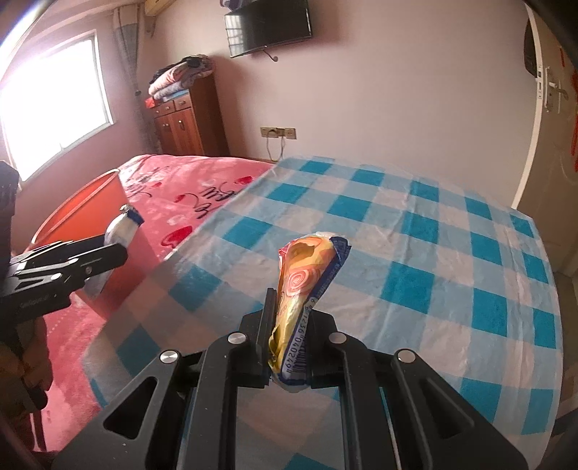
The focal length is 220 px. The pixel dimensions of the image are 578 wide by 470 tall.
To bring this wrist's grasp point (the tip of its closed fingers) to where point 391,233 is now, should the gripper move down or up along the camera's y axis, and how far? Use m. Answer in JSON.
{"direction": "up", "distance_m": 0.045}

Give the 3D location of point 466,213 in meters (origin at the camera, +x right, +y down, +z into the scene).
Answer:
(0.298, -0.044, 0.290)

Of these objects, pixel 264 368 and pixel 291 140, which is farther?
pixel 291 140

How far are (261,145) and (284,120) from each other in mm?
363

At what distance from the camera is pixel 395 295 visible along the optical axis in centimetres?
21.2

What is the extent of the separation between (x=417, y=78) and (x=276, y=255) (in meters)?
1.298

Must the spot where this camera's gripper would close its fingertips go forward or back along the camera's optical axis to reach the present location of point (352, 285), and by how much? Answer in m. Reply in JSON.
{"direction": "forward", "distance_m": 0.101}

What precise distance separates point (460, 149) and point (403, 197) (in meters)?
1.115

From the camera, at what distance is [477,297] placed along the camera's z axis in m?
0.185

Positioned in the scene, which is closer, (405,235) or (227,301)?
(227,301)

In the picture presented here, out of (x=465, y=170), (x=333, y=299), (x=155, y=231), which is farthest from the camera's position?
(x=465, y=170)

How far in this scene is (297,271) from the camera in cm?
9.3

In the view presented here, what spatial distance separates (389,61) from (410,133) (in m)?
0.467

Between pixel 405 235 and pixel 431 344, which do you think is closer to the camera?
pixel 431 344

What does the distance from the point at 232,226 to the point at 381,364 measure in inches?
11.80

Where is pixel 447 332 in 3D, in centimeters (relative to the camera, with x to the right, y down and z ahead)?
(15.6, 9.3, 16.8)

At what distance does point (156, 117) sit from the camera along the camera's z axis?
187.9 centimetres

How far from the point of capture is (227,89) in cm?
159.0

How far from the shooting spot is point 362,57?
36.90 inches

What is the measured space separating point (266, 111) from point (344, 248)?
180.8cm

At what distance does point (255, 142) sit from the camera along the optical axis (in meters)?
1.845

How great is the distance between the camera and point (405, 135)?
1.126 m

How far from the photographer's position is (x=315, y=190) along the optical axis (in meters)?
0.379

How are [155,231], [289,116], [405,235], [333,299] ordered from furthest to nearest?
1. [289,116]
2. [155,231]
3. [405,235]
4. [333,299]

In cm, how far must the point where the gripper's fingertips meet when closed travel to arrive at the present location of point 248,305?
11.4

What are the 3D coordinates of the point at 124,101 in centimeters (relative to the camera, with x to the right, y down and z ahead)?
(-192.9, -159.1, 164.7)

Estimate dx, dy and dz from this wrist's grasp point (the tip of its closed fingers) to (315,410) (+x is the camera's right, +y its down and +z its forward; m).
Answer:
(0.019, 0.102, 0.012)
